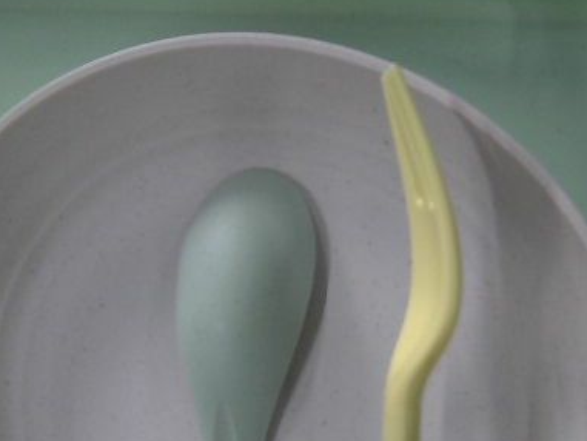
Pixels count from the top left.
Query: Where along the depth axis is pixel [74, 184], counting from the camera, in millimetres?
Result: 185
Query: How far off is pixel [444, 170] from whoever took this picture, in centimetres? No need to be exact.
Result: 17
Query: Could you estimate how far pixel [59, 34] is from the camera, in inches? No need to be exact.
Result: 8
